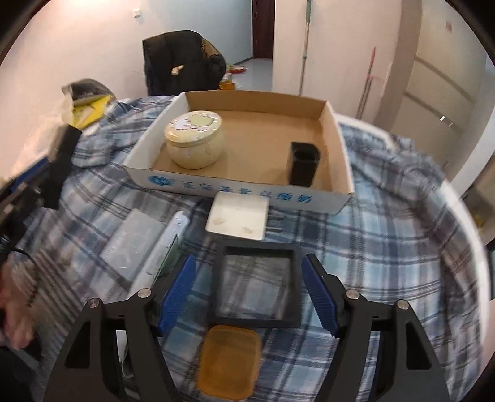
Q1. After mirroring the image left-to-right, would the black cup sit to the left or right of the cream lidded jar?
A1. left

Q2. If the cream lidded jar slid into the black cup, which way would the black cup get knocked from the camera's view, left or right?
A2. right

